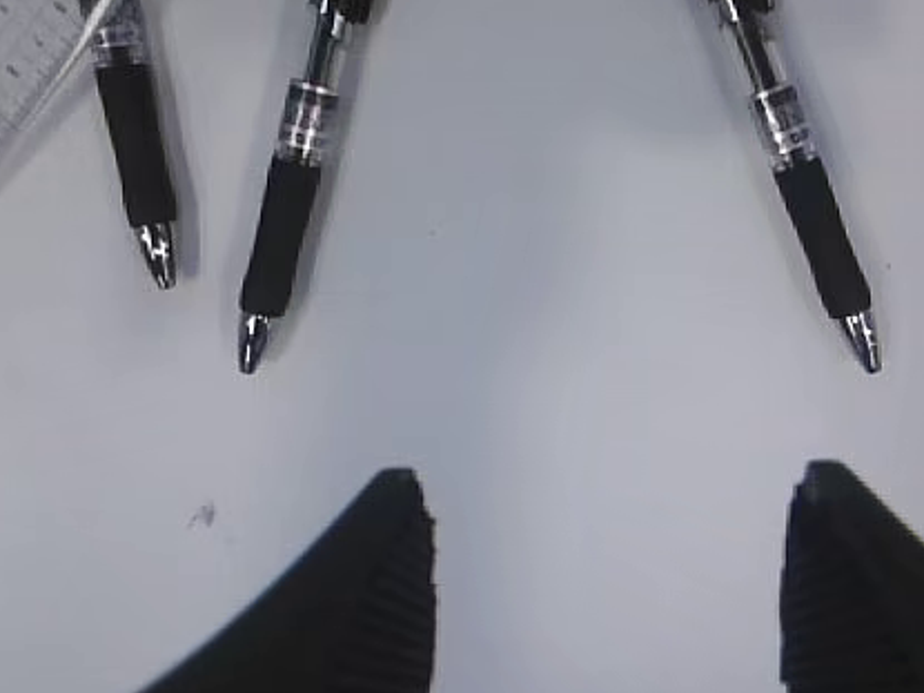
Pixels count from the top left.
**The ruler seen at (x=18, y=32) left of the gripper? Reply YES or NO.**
YES

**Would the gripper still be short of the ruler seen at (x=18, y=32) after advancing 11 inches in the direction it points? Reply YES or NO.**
NO

